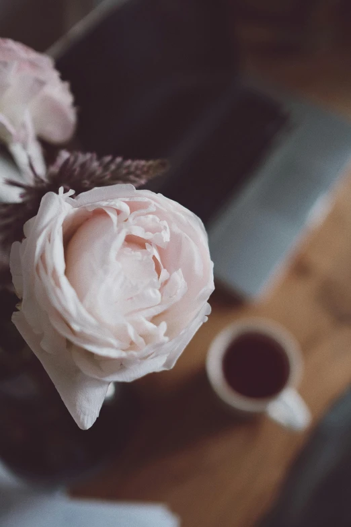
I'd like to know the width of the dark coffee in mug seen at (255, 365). Probably around 6.0 centimetres.
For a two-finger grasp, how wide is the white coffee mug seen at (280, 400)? Just about 8.0 centimetres.
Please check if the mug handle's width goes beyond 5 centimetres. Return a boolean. False
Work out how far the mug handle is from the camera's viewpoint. It's about 63.6 centimetres away.
